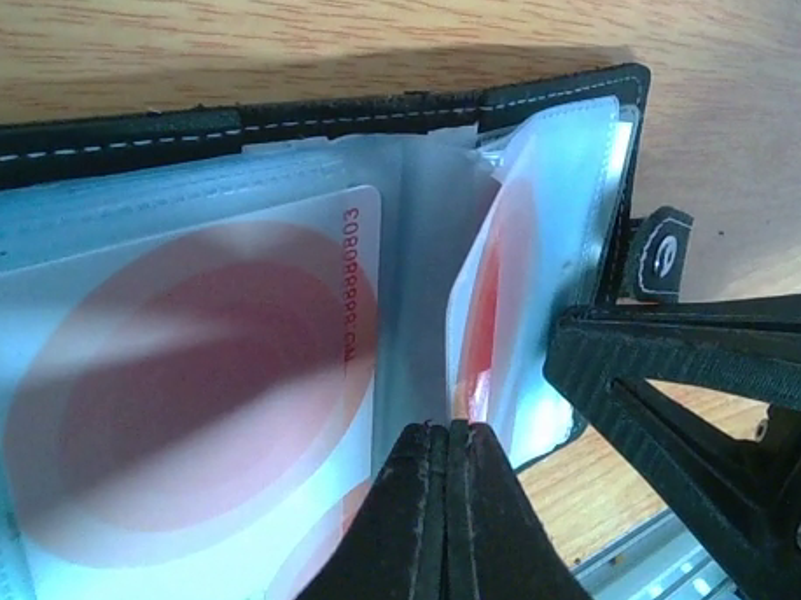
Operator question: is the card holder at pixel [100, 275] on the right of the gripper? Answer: no
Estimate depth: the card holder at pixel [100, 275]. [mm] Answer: 84
